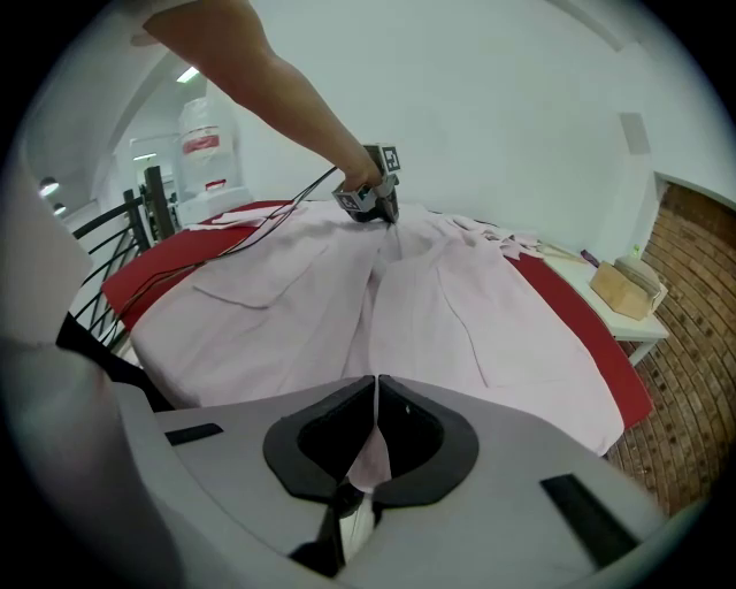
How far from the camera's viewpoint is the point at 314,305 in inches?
6.71

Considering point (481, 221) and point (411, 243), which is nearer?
point (411, 243)

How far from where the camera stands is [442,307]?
0.574ft

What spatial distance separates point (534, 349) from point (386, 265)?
200 millimetres

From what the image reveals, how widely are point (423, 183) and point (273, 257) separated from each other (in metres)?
0.656

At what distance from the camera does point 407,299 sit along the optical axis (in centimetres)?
18.1

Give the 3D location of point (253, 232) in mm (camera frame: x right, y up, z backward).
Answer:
(-275, 136, -335)

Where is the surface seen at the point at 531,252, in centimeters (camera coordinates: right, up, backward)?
(45.2, 11.7, -39.6)

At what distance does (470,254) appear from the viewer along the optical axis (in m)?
0.284

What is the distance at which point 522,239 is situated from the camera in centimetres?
47.4

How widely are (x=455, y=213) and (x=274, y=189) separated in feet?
2.851

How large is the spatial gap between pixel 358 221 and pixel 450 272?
258 mm

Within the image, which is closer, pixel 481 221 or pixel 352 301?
pixel 352 301

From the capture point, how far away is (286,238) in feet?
1.006

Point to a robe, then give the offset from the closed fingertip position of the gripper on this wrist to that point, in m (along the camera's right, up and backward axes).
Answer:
[366,454], offset (0.001, -0.053, 0.017)

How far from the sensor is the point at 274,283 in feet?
0.640

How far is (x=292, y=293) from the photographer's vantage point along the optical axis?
18.3cm

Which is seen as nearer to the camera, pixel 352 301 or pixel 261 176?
pixel 352 301
